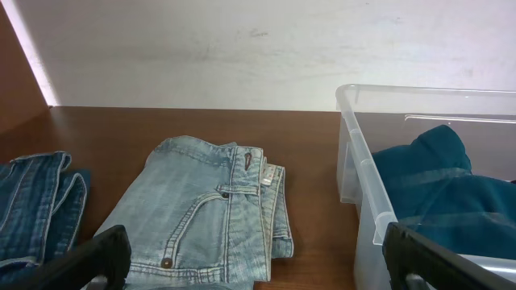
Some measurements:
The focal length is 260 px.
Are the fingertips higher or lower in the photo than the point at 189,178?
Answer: lower
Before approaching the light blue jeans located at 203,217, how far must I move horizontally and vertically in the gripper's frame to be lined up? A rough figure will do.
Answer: 6 cm left, then 13 cm down
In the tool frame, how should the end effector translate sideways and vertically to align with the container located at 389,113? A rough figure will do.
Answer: 18 cm right, then 5 cm down
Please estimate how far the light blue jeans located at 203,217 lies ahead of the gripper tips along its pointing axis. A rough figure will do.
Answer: 15 cm
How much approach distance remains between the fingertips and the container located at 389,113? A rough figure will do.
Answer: 27 cm
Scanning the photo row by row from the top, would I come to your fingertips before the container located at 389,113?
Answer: no
